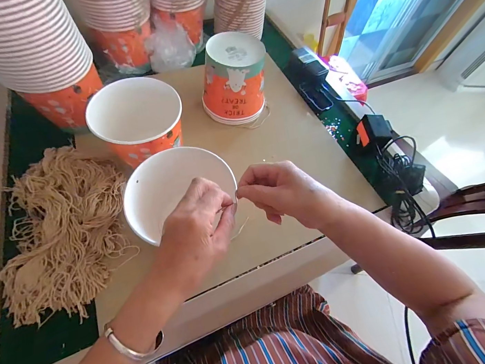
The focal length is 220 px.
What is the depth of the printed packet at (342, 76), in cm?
97.9
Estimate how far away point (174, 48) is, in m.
0.583
